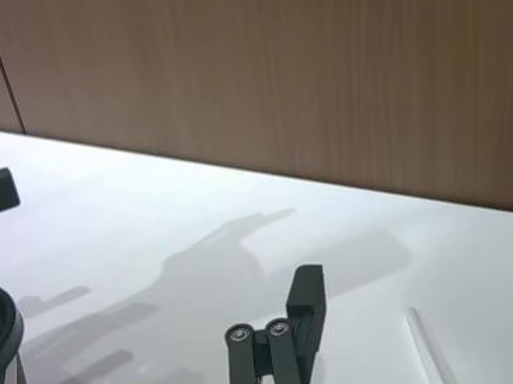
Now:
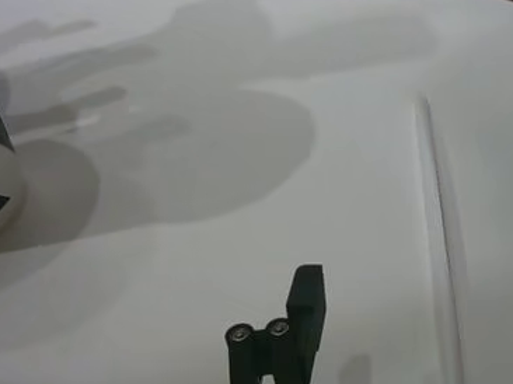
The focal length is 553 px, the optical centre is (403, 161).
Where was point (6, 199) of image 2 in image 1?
out of view
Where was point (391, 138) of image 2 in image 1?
[393, 351]
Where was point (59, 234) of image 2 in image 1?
out of view
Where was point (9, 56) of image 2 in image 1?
hidden
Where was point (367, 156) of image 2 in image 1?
[376, 374]
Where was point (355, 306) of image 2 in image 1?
out of view
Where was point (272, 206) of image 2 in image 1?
out of view
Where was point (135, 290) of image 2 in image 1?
out of view
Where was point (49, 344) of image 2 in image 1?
out of view
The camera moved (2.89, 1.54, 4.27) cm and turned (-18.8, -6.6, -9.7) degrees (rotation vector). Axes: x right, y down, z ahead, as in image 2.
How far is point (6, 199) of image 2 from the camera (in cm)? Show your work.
In image 1: out of view, so can't triangulate
Depth by eye ≈ 23.3 cm
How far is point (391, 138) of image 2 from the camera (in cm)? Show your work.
In image 1: (393, 351)
Lens distortion: small
Corrected for the turn = (393, 351) rotated by (18.8, 6.6, 9.7) degrees = (441, 165)
Shift in x = 441 - 391 = 50 px
Pixels from centre = 441 - 403 = 38 px
Depth = (focal length · move right - pixels from centre · move ahead) / shift = (553 · 2.89 - 38 · 4.27) / 50 = (1598.17 - 162.26) / 50 = 1435.91 / 50 = 28.7 cm
